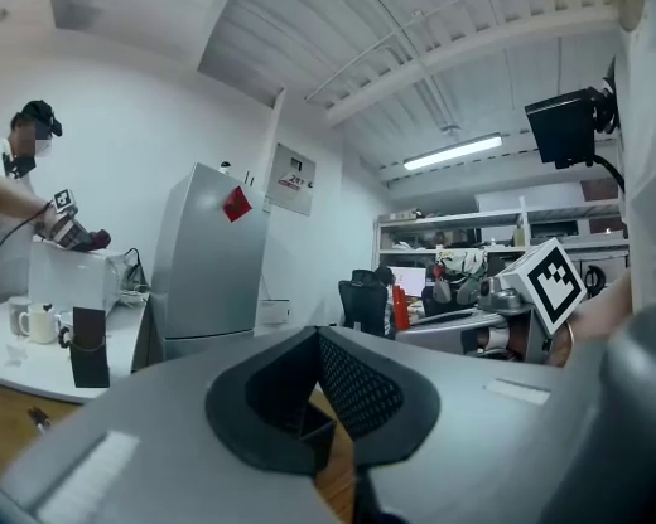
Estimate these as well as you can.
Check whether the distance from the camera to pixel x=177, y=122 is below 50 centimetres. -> Nope
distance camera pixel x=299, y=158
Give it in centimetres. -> Relative to the camera, pixel x=299, y=158 sits at a depth of 165.8 centimetres.
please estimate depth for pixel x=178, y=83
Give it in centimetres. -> The estimated depth of pixel x=178, y=83 from the camera is 93.3 centimetres.
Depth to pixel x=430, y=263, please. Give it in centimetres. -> Pixel x=430, y=263 is at a depth of 289.5 centimetres.
